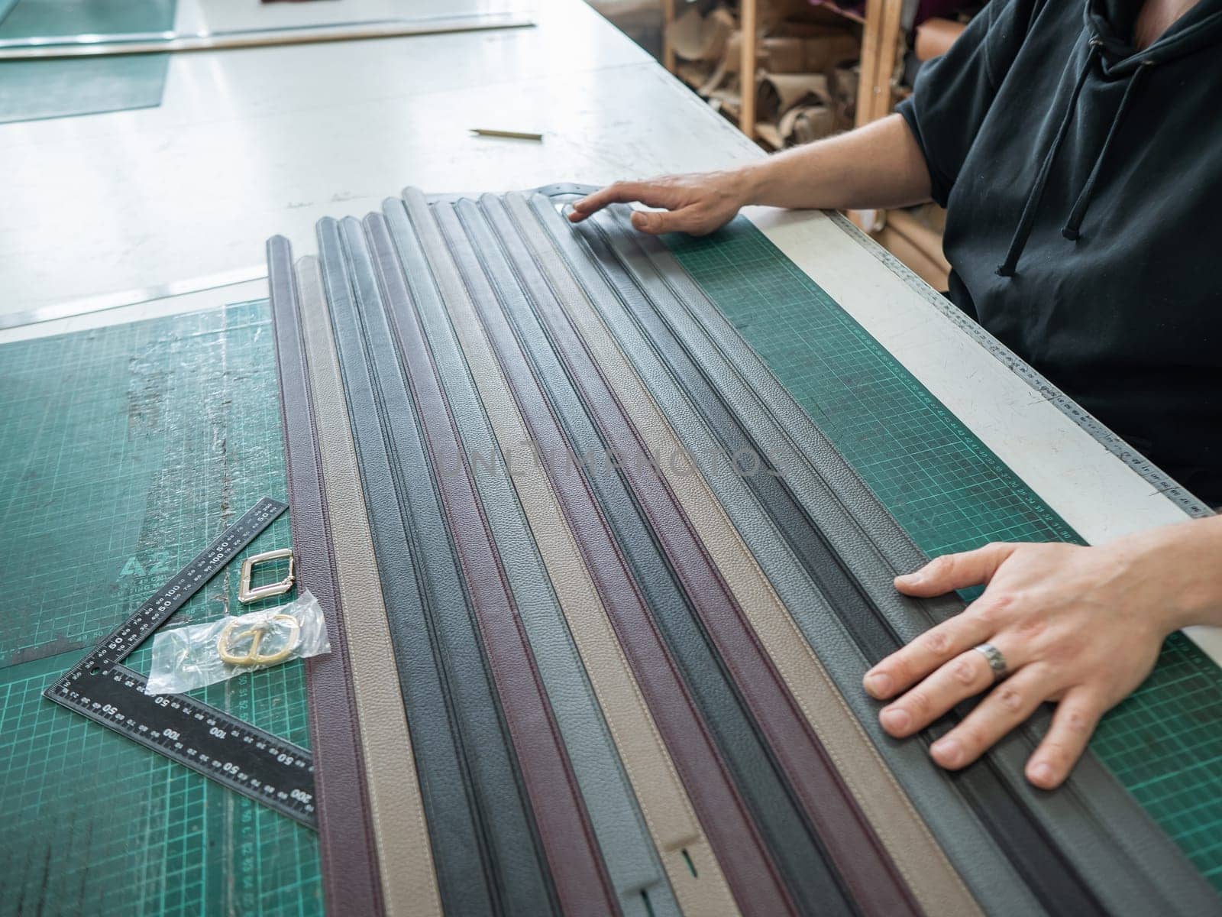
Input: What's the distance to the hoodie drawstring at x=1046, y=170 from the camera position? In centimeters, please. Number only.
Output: 108.2
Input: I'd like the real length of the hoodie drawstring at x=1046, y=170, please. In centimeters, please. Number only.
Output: 25.5
